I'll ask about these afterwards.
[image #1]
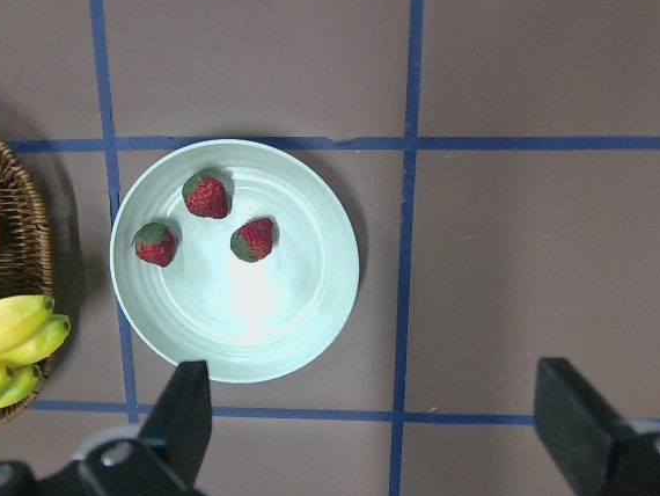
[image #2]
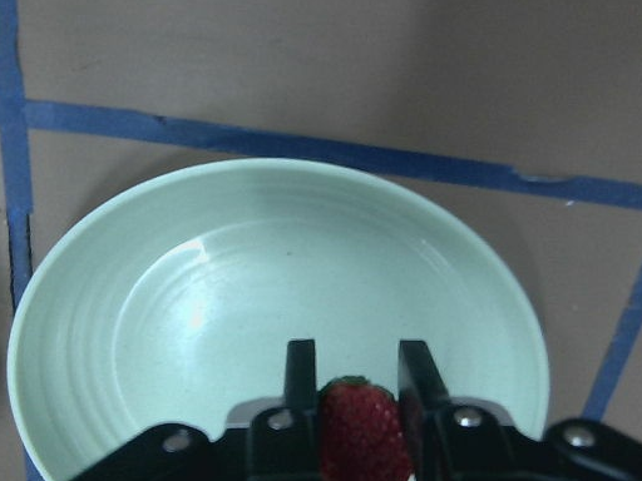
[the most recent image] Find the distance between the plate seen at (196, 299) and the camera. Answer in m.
Approximately 0.222 meters.

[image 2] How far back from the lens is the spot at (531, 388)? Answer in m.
Approximately 0.222 meters.

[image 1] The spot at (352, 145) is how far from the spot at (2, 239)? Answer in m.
Approximately 0.297 meters.

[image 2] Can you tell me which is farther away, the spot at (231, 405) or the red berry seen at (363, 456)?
The spot at (231, 405).

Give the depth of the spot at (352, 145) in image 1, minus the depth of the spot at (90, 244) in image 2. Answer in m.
0.227 meters.

